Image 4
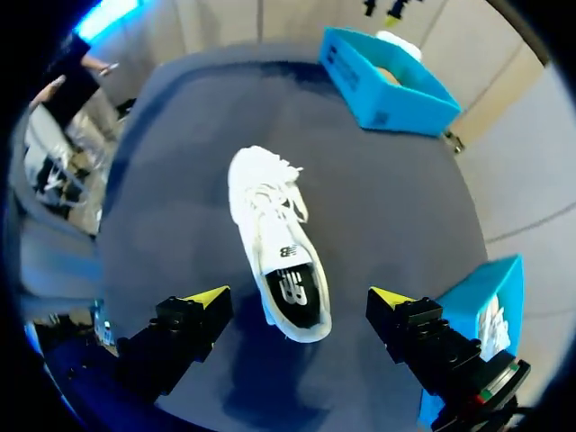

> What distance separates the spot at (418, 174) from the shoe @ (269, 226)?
37.7 centimetres.
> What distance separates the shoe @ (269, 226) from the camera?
20.6 centimetres.
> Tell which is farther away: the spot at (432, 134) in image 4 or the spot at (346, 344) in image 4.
The spot at (432, 134) in image 4.
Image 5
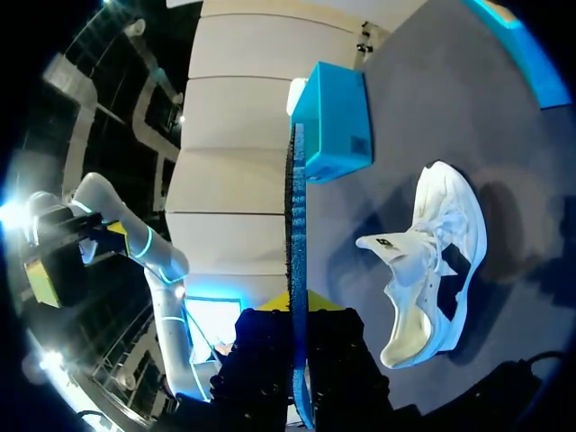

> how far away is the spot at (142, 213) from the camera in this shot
374.0 centimetres.
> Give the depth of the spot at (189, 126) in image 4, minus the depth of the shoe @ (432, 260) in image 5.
17.2 centimetres.
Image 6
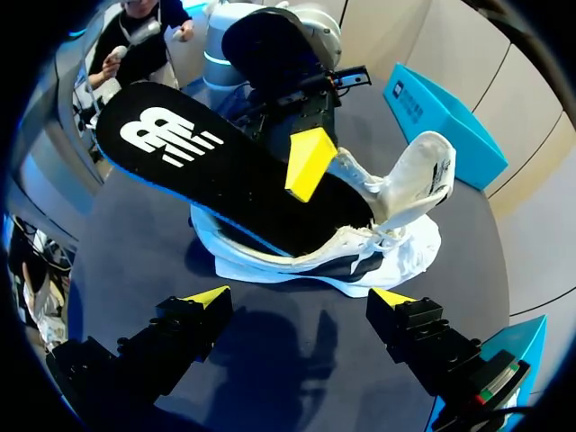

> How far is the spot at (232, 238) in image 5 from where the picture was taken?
172.4 centimetres.
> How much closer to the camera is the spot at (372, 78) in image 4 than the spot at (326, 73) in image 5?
10.1 centimetres.
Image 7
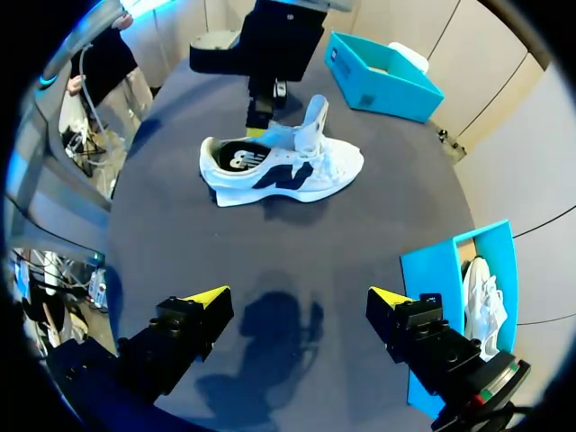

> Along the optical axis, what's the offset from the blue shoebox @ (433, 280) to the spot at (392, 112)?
21.9 centimetres.
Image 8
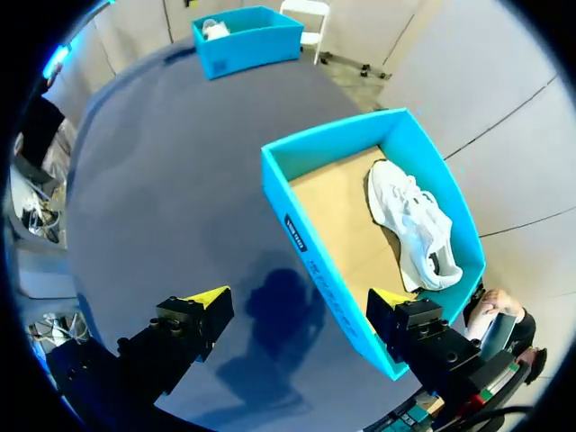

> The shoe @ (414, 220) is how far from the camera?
27.3 centimetres.
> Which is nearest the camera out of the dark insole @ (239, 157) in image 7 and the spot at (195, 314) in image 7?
The spot at (195, 314) in image 7.
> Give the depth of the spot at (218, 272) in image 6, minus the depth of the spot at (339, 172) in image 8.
-18.4 centimetres.
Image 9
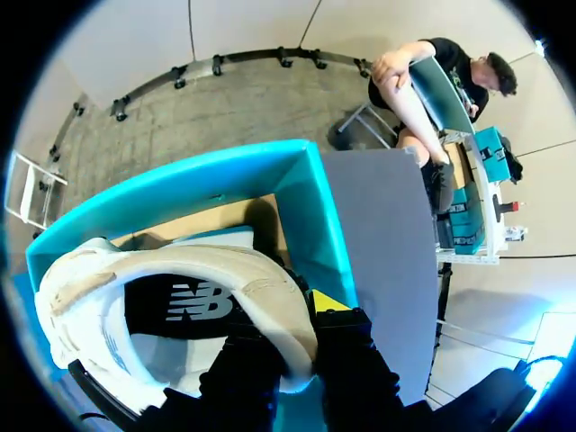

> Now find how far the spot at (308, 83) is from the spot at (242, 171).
145.3 centimetres.
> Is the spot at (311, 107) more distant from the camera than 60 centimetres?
Yes.
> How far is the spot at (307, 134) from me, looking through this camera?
111.0 centimetres.
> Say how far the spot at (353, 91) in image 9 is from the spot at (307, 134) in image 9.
70.5 centimetres.
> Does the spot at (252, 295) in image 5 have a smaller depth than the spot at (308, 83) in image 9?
No.
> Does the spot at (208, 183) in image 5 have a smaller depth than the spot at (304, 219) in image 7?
No.
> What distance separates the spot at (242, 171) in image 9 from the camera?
13.0 centimetres.
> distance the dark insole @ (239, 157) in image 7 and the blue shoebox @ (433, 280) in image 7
36.7 centimetres.
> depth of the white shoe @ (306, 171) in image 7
29.5 centimetres.
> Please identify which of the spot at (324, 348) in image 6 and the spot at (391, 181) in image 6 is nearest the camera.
The spot at (391, 181) in image 6.
